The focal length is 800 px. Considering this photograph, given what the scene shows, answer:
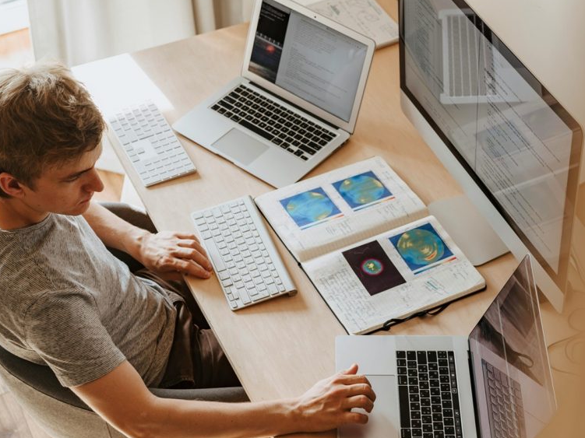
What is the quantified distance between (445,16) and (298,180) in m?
0.46

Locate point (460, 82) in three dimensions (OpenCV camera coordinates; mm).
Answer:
(294, -240, 1398)

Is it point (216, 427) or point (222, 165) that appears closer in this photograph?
point (216, 427)

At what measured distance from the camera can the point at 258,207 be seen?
5.33ft

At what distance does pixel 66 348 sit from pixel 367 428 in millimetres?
483

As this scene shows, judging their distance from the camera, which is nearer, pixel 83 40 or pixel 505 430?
pixel 505 430

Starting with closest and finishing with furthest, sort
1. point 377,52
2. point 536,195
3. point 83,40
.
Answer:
point 536,195, point 377,52, point 83,40

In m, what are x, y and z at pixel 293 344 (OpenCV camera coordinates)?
(0.00, 0.22, 1.40)

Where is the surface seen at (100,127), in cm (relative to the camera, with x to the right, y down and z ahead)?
(-30, -14, 126)

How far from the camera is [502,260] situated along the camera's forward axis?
4.97 ft

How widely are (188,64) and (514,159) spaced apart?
95 centimetres

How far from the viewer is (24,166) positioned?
118 cm

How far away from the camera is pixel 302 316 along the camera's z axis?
1445mm

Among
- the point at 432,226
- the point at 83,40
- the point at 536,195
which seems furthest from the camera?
the point at 83,40

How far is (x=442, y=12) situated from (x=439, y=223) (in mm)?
408

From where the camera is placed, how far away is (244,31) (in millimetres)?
2054

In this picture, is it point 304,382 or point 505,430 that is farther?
point 304,382

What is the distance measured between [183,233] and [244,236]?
118 millimetres

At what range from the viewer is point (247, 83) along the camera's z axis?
1.86 m

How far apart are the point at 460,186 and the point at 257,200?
0.41m

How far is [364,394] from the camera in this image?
1.27 metres

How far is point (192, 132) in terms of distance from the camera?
1.77 meters

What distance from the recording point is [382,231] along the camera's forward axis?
1.58 meters
